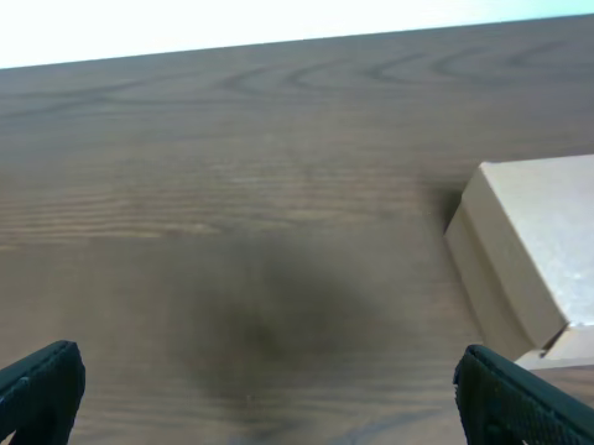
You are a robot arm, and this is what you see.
Looking through the camera, the spot at (100, 198) is about 0.438 m away.
The direct distance between the spot at (100, 198) and the spot at (369, 97) works out to 0.356 m.
Relative to the camera, the spot at (93, 265) sits at a depth of 0.386 m.
Looking through the camera, the spot at (9, 183) is about 0.453 m away.
